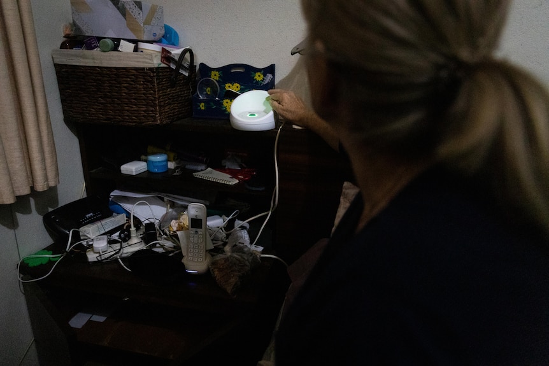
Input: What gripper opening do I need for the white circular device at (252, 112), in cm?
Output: I'd estimate 10.4 centimetres.
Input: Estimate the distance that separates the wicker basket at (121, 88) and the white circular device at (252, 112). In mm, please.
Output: My estimate is 325 millimetres.
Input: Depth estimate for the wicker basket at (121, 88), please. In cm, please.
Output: It's about 100.4 centimetres away.
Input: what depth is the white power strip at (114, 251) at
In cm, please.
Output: The white power strip at (114, 251) sits about 105.0 centimetres away.
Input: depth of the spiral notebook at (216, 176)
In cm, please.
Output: Depth: 108.4 centimetres.
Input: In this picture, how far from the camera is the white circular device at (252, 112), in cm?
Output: I'd estimate 99.7 centimetres.
